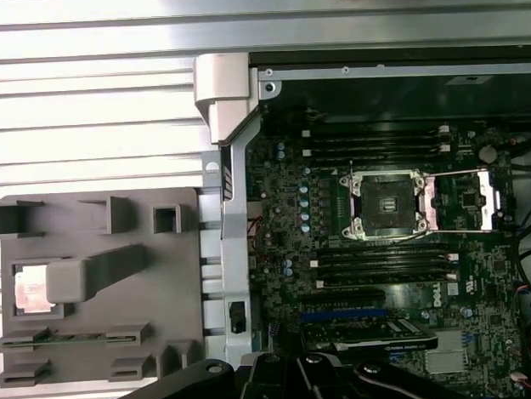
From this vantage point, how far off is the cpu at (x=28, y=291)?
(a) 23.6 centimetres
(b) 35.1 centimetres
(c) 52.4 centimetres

b

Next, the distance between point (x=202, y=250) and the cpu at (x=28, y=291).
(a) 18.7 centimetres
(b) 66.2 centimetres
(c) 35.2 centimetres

a

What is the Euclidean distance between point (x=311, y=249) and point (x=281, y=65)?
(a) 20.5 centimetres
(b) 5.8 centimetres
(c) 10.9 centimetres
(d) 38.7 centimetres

a

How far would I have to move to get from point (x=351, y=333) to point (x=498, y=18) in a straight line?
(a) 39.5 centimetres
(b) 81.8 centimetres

a

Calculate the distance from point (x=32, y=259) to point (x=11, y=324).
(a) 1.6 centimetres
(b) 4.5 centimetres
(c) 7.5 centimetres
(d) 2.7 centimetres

c

